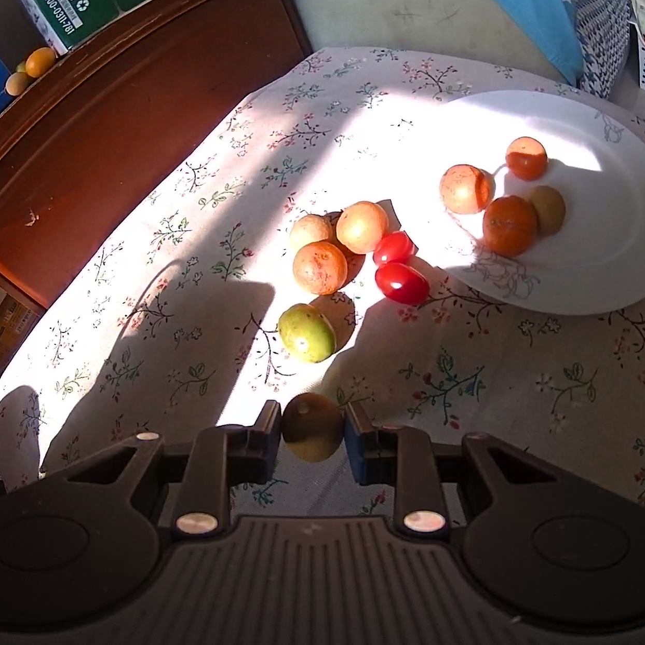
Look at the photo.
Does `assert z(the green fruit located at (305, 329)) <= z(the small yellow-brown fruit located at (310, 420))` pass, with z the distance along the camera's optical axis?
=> No
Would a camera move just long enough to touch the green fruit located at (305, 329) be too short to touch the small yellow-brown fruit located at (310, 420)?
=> No
